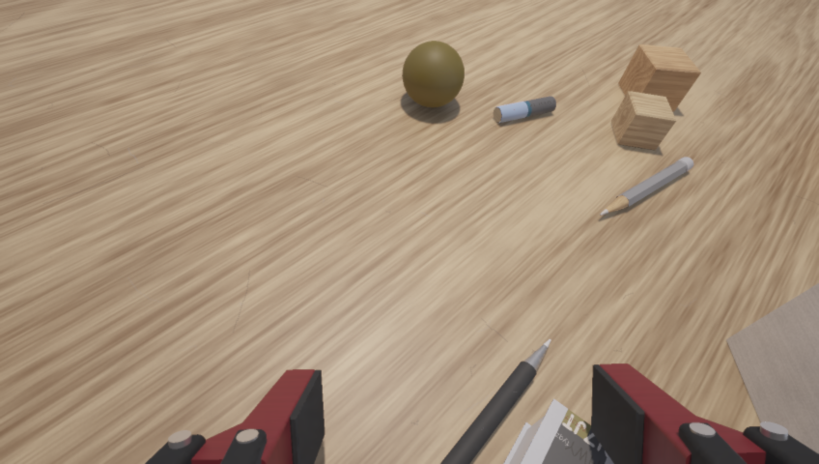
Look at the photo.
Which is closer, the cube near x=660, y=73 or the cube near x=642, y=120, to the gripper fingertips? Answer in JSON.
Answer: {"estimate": "cube near x=642, y=120"}
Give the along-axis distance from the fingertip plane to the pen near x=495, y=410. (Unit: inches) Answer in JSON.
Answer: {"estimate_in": 0.9}
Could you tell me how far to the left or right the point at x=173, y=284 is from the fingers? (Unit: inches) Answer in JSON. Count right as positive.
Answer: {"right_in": -4.7}
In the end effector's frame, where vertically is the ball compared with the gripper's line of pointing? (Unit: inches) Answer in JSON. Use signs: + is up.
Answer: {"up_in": 5.1}
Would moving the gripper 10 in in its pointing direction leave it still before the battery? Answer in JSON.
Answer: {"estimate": false}
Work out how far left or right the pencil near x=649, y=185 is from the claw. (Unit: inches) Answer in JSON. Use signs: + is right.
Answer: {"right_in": 4.7}
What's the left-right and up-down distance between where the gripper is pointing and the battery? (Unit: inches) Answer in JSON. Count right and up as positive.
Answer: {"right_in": 2.3, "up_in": 4.5}
